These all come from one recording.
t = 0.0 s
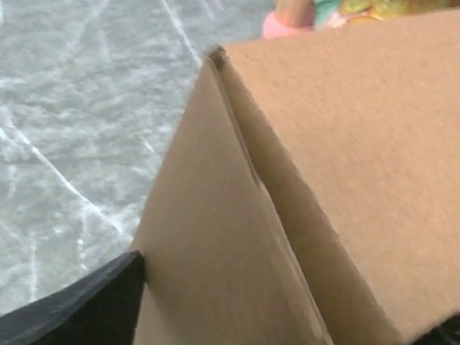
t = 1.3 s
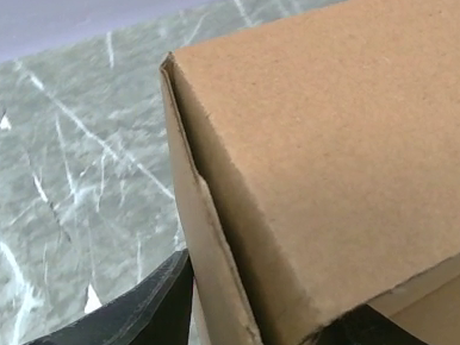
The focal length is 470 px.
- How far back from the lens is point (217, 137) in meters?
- Its depth is about 0.083 m.
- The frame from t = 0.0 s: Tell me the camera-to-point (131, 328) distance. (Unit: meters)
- About 0.137 m from the camera.
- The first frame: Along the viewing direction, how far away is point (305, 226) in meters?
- 0.078 m.
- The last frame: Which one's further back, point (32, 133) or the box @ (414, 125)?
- It's point (32, 133).
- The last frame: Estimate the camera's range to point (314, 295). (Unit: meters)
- Roughly 0.067 m from the viewpoint.
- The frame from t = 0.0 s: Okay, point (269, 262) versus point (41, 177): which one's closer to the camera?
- I'd say point (269, 262).
